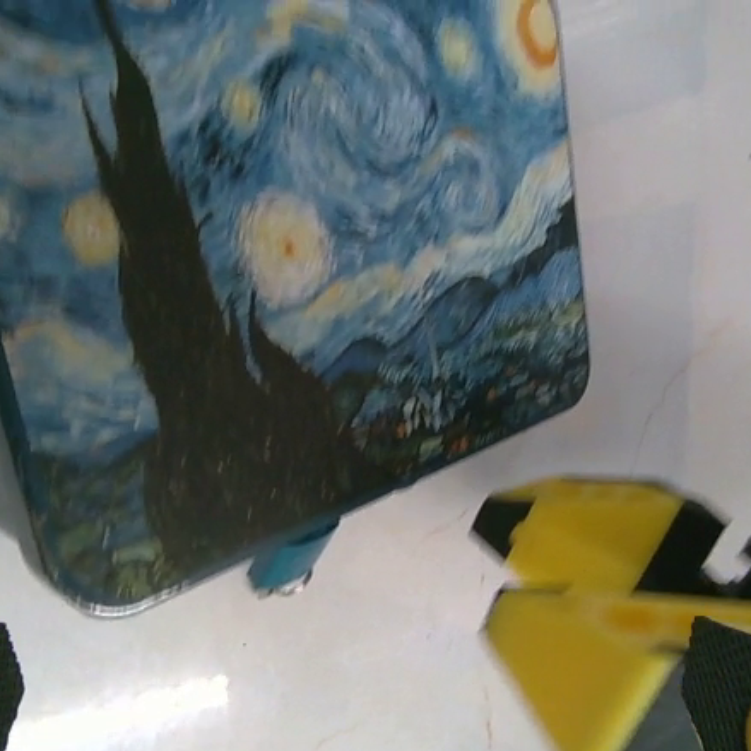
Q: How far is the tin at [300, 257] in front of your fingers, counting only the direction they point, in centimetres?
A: 7.2 cm in the pointing direction.
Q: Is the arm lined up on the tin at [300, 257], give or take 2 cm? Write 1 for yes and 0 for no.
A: 0
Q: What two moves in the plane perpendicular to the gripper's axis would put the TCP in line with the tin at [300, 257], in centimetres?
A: Go 1.0 cm left and 3.9 cm up.
